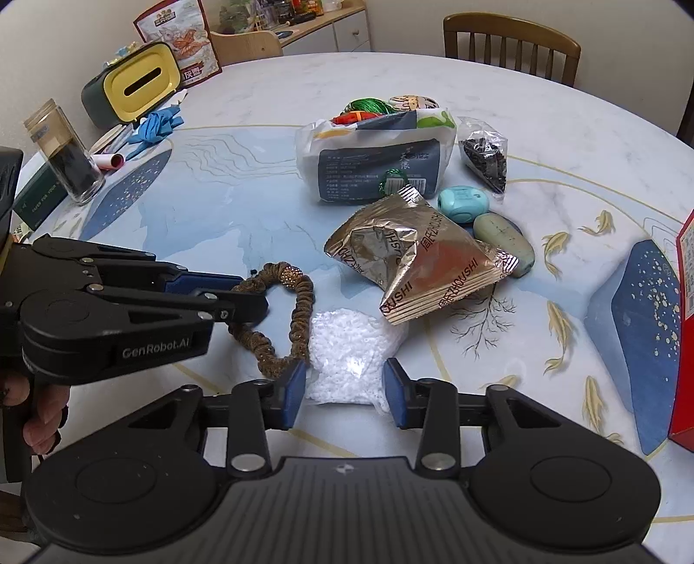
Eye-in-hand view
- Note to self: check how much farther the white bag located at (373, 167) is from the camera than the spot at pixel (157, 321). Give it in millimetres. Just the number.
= 108
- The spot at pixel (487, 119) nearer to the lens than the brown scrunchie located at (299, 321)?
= No.
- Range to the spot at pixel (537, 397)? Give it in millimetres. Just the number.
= 154
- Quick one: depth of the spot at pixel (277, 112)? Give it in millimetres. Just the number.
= 386
